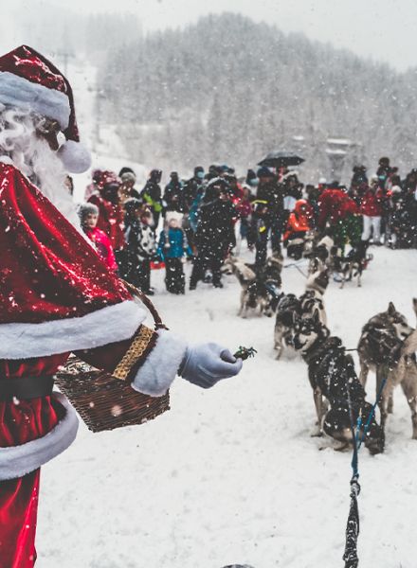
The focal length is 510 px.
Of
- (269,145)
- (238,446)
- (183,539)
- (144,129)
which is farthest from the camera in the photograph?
(144,129)

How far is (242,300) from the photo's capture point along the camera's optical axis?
838 cm

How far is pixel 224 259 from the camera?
10031 mm

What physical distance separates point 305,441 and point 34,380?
350 centimetres

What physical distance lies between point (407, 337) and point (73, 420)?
326 centimetres

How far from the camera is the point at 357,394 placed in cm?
420

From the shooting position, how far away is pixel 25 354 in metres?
1.23

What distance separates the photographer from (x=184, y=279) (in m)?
9.56

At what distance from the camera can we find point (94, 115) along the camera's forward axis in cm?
7050

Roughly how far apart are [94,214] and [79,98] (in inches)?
2879

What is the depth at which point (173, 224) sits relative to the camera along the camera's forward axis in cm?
945

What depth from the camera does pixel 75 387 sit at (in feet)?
5.56

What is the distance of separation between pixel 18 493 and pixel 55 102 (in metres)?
1.13

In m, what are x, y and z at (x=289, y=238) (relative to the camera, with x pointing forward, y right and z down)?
(12.54, 2.00, -1.13)

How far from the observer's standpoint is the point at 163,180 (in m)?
47.7

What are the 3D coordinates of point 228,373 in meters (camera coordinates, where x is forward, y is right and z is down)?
(1.37, 0.05, 0.24)

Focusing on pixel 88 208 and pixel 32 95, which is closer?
pixel 32 95

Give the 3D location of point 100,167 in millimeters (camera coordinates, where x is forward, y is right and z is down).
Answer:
(7652, -1621, -1764)

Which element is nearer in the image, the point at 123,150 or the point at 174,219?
the point at 174,219

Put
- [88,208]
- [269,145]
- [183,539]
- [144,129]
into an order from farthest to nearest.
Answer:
1. [144,129]
2. [269,145]
3. [88,208]
4. [183,539]

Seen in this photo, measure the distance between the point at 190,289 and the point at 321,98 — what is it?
188 ft

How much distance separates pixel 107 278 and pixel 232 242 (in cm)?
884

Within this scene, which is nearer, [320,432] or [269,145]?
[320,432]
